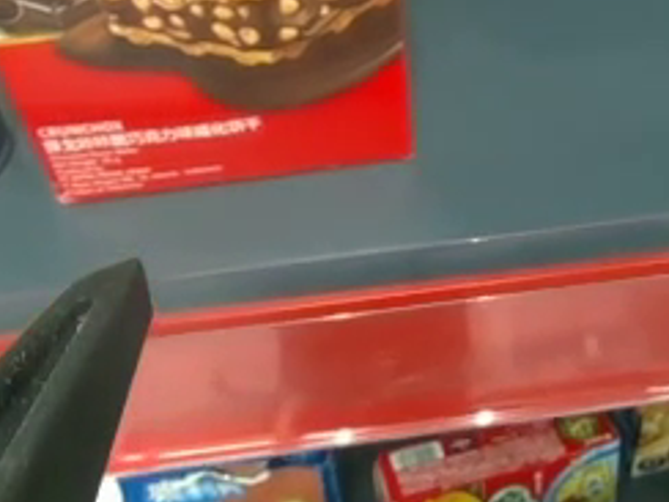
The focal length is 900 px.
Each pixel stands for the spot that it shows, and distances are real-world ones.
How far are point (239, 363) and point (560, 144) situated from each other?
97 millimetres

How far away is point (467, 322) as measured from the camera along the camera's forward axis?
20.1cm

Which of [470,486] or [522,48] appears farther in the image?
[470,486]

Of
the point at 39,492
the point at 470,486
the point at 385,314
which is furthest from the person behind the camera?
the point at 470,486

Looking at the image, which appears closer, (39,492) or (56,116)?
(39,492)

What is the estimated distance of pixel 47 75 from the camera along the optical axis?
0.207 meters

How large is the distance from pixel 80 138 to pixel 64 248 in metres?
0.026

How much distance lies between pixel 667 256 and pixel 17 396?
150 millimetres

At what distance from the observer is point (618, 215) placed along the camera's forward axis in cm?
20.4

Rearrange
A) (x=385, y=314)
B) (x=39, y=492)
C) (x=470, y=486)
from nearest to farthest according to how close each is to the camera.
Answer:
(x=39, y=492) < (x=385, y=314) < (x=470, y=486)

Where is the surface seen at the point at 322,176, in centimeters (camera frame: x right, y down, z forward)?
(-0.3, -1.8, 22.7)

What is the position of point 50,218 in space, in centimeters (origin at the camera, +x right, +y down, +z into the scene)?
(-6.9, -0.7, 22.8)

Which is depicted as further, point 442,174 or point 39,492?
point 442,174

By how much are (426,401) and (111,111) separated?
0.098m

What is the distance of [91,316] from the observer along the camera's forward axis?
0.114m

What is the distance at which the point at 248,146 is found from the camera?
222 millimetres

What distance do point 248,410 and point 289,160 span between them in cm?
6.2

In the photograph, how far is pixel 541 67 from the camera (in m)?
0.254

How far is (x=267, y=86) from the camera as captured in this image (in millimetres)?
212

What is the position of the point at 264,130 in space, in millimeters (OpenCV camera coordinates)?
(-16, -28, 220)

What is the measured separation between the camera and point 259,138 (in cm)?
22.1

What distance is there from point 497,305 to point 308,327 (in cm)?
4.3

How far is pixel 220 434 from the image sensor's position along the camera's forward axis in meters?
0.211
